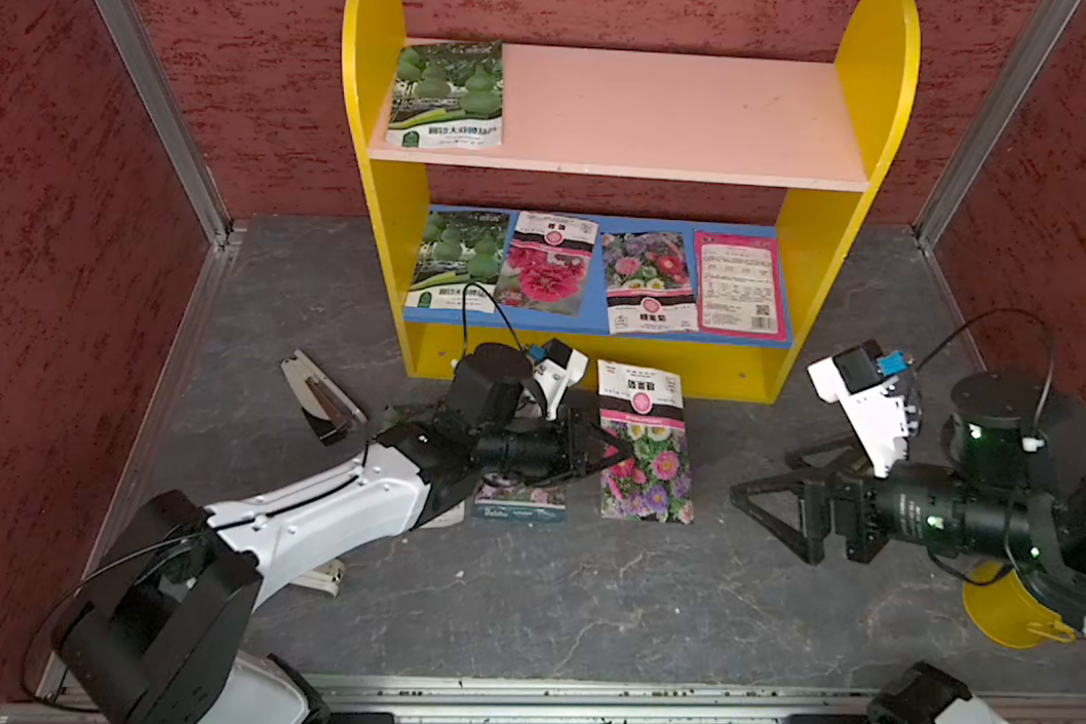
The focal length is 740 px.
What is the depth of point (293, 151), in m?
1.157
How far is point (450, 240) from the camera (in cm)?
101.3
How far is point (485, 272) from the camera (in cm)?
97.7
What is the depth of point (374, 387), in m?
1.040
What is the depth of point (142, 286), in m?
1.055
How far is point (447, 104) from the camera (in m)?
0.773
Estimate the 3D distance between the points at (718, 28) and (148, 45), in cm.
76.7
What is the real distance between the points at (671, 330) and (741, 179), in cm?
25.8
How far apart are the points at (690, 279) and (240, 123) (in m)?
0.703
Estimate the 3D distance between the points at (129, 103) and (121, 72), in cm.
4.4
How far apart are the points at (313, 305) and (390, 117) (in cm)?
46.7
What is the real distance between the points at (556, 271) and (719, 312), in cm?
21.5
